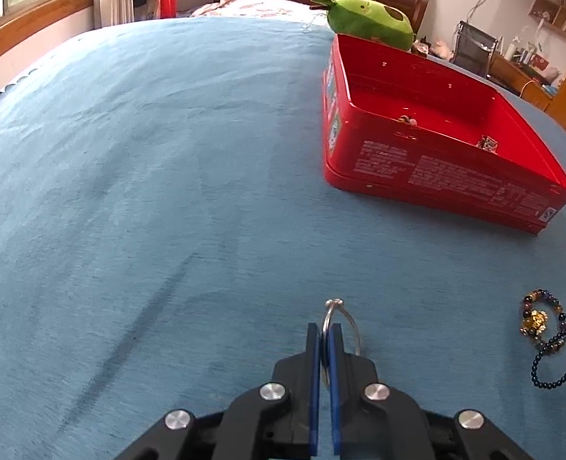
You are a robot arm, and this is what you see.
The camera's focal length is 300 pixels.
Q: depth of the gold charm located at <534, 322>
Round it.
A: 17 cm.
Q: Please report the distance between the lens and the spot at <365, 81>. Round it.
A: 37 cm.
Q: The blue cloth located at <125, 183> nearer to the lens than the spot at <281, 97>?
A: Yes.
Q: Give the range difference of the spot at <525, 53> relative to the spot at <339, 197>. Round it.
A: 171 cm.
